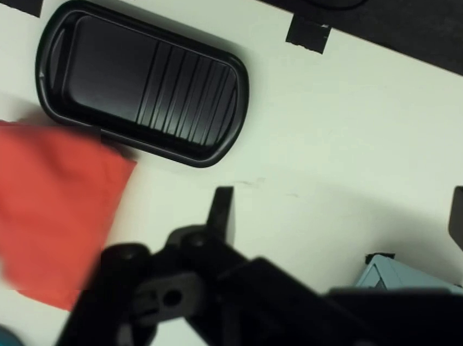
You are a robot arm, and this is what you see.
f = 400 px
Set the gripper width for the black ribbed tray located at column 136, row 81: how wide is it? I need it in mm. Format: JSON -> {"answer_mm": 150}
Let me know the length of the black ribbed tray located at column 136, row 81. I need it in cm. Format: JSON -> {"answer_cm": 25.6}
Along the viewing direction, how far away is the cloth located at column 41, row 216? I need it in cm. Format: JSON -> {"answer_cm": 50.4}
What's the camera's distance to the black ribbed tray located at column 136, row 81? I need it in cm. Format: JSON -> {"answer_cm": 50.4}
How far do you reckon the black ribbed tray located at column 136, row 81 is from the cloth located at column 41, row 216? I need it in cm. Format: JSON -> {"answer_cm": 20.8}
